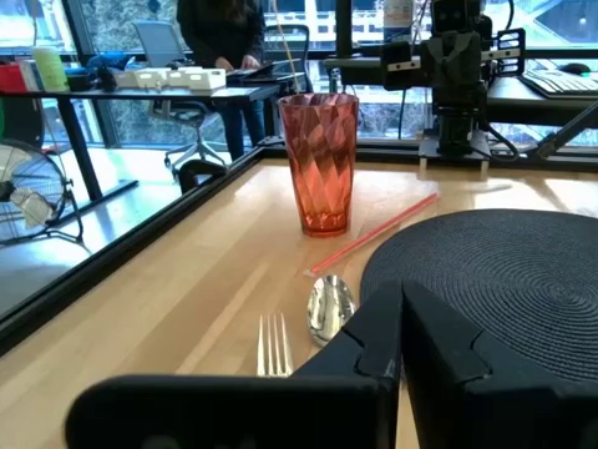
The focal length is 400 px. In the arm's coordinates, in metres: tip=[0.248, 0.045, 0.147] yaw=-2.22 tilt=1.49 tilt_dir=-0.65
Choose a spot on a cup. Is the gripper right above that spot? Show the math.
Cup: pixel (319, 114)
Going straight down, the gripper lands: below the picture
Offset right in the picture ≈ -0.054 m
Offset up in the picture ≈ 0.363 m
Picture right, in the arm's axes = (cos(yaw), sin(yaw)) = (cos(-2.22), sin(-2.22)) = (-0.605, -0.797)
Picture up, in the arm's axes = (-sin(yaw), cos(yaw)) = (0.797, -0.605)
Move = offset right × picture right + offset up × picture up = -0.054 × (-0.605, -0.797) + 0.363 × (0.797, -0.605) = (0.322, -0.177) m
Goal = tip + move = (0.248, 0.045) + (0.322, -0.177) = (0.570, -0.132) m
Length of the move = √(0.322² + (-0.177)²) = 0.367 m
Lined up (within 0.02 m)? 0.367 ≥ 0.02, so no
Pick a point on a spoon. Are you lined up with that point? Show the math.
Spoon: pixel (330, 307)
Going straight down, the gripper lands: below the picture
Offset right in the picture ≈ -0.035 m
Offset up in the picture ≈ 0.203 m
Picture right, in the arm's axes = (cos(yaw), sin(yaw)) = (cos(-2.22), sin(-2.22)) = (-0.605, -0.797)
Picture up, in the arm's axes = (-sin(yaw), cos(yaw)) = (0.797, -0.605)
Move = offset right × picture right + offset up × picture up = -0.035 × (-0.605, -0.797) + 0.203 × (0.797, -0.605) = (0.183, -0.095) m
Goal = tip + move = (0.248, 0.045) + (0.183, -0.095) = (0.431, -0.050) m
Length of the move = √(0.183² + (-0.095)²) = 0.206 m
Lined up (within 0.02 m)? 0.206 ≥ 0.02, so no
